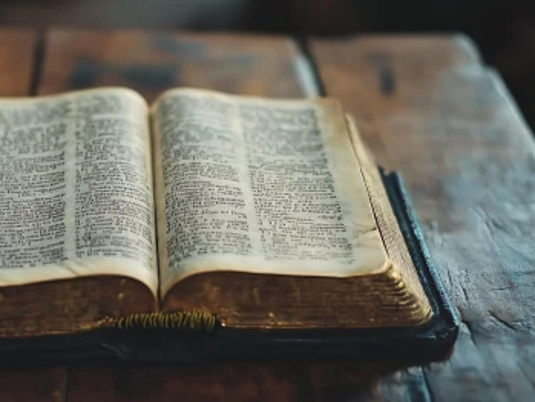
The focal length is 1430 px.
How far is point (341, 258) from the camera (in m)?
0.817
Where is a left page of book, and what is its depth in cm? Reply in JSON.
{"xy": [52, 192], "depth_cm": 86.2}
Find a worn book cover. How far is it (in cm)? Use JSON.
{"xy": [158, 235], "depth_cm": 83.2}
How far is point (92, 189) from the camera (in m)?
0.854
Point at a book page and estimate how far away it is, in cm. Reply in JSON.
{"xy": [258, 187], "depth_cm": 87.3}
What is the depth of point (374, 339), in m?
0.805
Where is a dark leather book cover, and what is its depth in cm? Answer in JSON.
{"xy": [167, 339], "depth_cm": 80.7}
